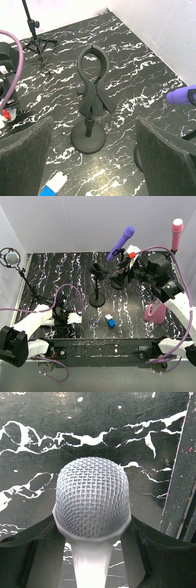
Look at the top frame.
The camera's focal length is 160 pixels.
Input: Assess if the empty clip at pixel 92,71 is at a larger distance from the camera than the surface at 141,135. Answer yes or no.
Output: yes
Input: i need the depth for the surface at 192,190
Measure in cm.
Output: roughly 6.5 centimetres
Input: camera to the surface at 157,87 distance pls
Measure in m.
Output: roughly 0.624 metres
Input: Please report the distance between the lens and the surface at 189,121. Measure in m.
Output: roughly 0.562 metres
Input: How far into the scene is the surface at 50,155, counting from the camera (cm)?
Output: roughly 46.6 centimetres
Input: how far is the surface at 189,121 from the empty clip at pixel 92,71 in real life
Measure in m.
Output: roughly 0.399 metres
